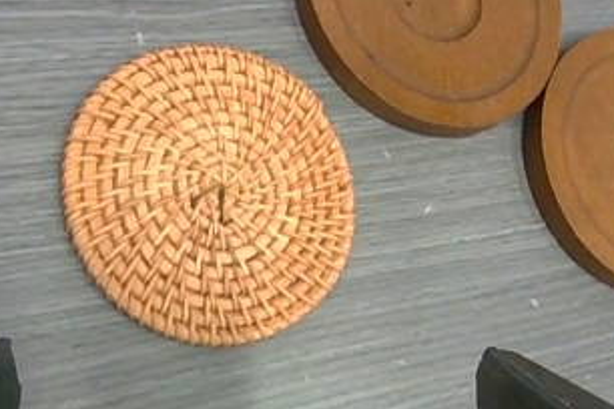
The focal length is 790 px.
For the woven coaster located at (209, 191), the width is 9.5 cm.
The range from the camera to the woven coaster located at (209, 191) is 25.0 cm.
